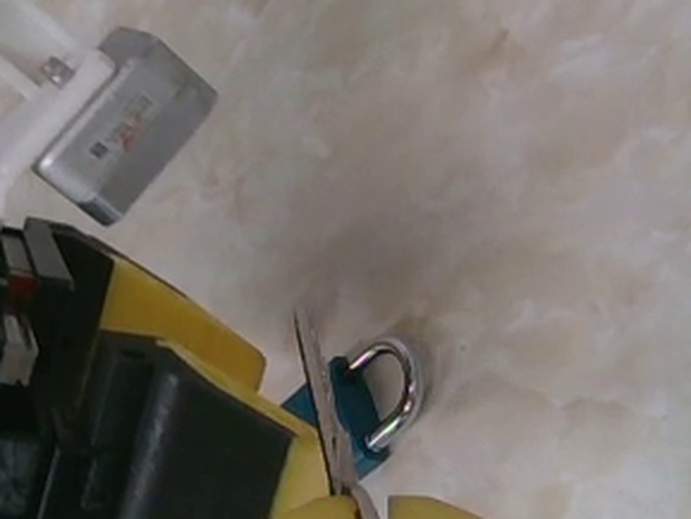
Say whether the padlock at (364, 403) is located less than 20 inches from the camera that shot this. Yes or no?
Yes.

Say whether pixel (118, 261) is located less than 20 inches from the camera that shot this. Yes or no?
Yes.

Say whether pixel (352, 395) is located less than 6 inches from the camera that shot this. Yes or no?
No.

